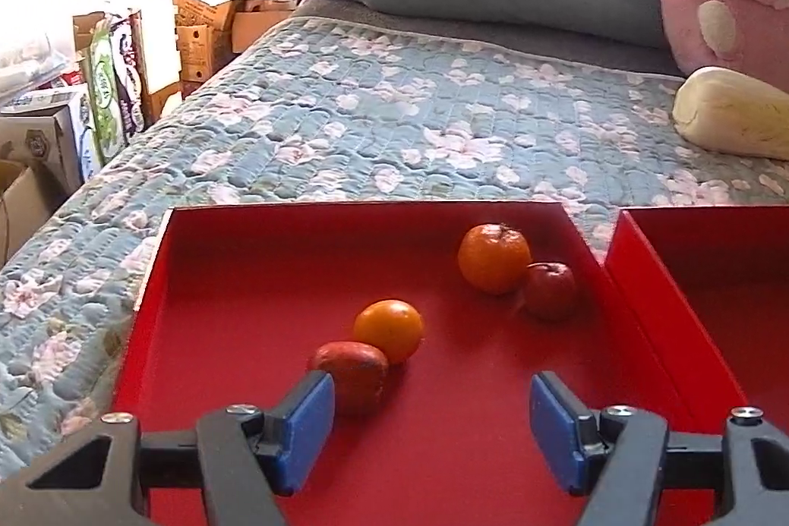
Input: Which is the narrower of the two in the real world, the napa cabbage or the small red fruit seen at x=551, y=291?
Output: the small red fruit
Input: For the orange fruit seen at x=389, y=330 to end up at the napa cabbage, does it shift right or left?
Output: right
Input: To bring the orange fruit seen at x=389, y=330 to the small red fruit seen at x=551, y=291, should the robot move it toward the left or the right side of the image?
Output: right
